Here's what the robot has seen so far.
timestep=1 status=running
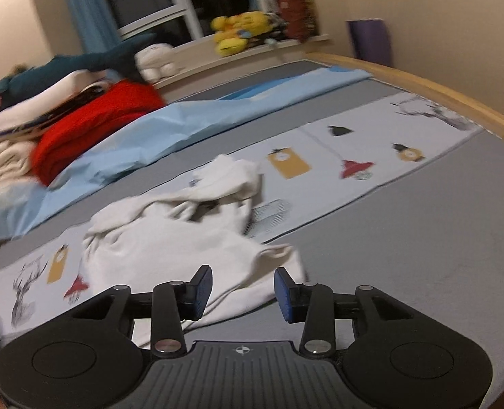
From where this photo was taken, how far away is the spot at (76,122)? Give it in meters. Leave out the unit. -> 0.689
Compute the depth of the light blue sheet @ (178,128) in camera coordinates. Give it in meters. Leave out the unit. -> 0.738
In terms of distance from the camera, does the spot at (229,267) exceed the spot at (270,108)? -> No.
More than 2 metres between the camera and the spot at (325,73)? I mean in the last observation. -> No.
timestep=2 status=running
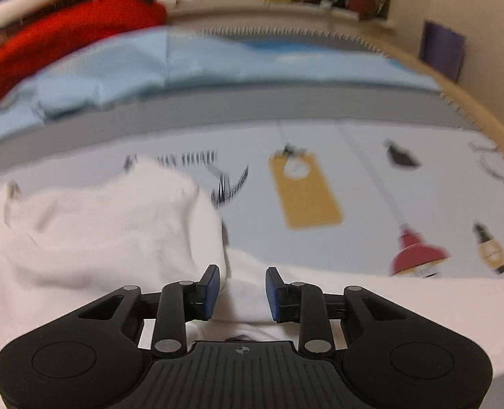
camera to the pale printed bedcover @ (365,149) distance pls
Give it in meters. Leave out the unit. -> 0.305
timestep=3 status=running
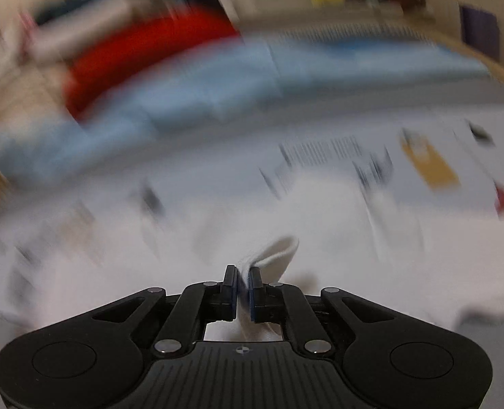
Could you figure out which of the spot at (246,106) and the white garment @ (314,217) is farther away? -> spot at (246,106)
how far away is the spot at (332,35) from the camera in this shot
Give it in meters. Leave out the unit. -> 0.878
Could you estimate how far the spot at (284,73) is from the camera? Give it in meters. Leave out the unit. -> 0.517
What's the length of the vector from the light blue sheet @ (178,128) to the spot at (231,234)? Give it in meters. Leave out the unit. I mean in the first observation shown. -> 0.506
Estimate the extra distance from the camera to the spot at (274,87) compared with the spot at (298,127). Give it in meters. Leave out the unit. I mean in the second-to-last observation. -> 0.095
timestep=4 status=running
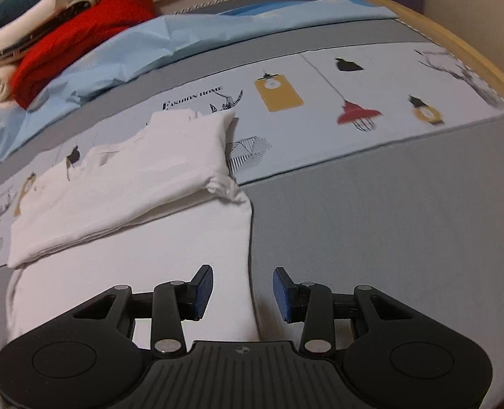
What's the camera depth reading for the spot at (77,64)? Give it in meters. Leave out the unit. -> 0.559
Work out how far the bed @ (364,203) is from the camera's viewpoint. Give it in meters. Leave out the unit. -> 0.279
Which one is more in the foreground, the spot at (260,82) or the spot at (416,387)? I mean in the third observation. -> spot at (416,387)
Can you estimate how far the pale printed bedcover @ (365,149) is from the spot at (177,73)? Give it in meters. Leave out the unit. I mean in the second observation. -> 0.354
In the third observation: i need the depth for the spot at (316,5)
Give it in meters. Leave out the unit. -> 0.846
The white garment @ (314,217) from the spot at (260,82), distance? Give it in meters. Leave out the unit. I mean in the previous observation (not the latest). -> 0.377
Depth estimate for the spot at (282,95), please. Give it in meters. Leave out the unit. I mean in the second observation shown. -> 0.410
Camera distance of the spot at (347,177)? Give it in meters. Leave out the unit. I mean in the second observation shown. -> 0.267
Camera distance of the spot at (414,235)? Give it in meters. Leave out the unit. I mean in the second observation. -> 0.212
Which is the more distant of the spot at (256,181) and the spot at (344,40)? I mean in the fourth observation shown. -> spot at (344,40)
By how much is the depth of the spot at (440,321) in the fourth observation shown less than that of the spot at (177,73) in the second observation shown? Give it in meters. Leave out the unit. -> 0.232
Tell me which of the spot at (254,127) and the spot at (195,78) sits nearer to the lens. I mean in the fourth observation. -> spot at (254,127)
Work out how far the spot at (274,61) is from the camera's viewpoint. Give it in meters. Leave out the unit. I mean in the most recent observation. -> 0.487
